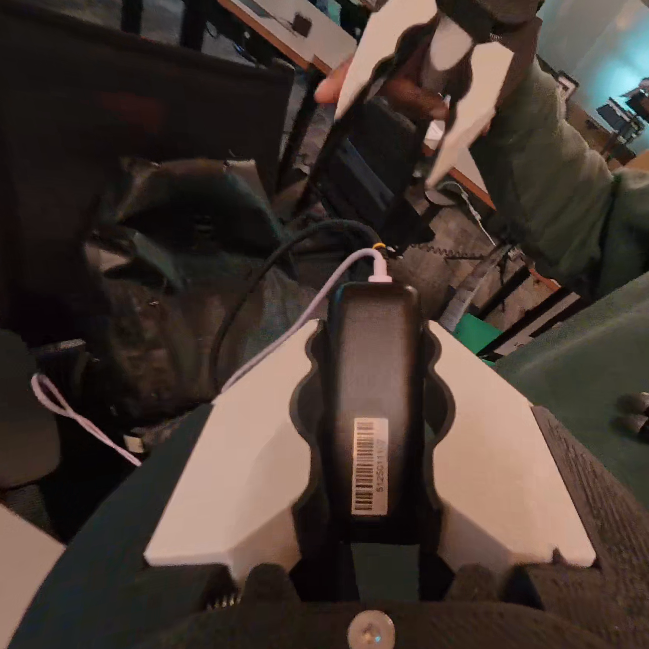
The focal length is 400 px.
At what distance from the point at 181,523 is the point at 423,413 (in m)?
0.065

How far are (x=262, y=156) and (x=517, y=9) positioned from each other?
23.20 inches

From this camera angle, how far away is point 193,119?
0.692 m

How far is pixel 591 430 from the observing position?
0.265 metres

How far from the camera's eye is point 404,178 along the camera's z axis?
1527 millimetres

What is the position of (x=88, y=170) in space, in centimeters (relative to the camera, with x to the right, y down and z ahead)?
(-32.8, -21.3, 64.9)

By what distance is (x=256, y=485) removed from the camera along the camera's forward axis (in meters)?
0.074

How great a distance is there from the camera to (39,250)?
2.206ft

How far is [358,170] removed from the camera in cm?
173.6

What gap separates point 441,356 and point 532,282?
352.8 centimetres

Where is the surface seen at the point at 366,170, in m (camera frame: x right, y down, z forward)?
(0.192, -0.620, 1.709)

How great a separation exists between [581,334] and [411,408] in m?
0.291

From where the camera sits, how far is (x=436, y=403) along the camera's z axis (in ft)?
0.323

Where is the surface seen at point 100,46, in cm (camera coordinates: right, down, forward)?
(-27.4, -34.6, 58.6)

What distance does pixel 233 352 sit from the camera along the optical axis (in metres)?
0.726

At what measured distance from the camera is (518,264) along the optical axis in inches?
120.21
